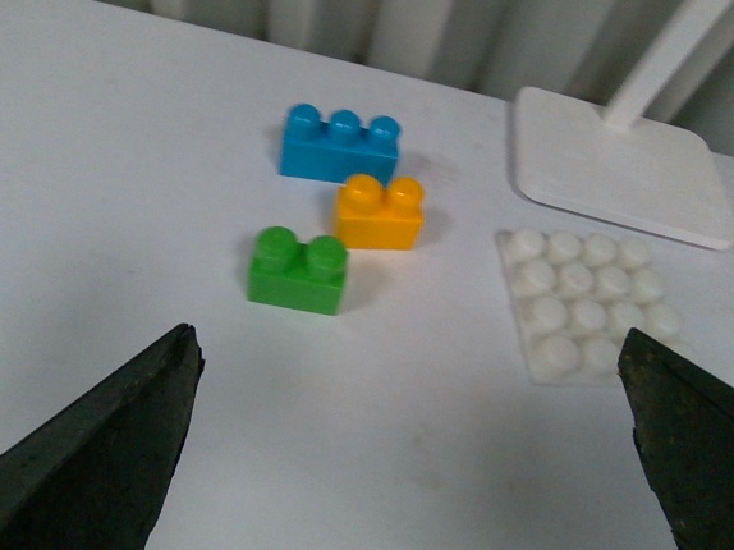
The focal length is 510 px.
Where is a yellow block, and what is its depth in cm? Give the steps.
Location: (376, 218)
Opposite edges: (334, 210), (422, 214)
Apparent size = √((422 - 334)² + (214 - 210)²) = 88 px
True size ≈ 6.6 cm
Distance from the camera = focal length × true size / apparent size = 510 × 6.6 / 88 = 38.2 cm
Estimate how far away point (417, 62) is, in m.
0.598
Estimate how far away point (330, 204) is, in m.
0.428
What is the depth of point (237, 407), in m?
0.313
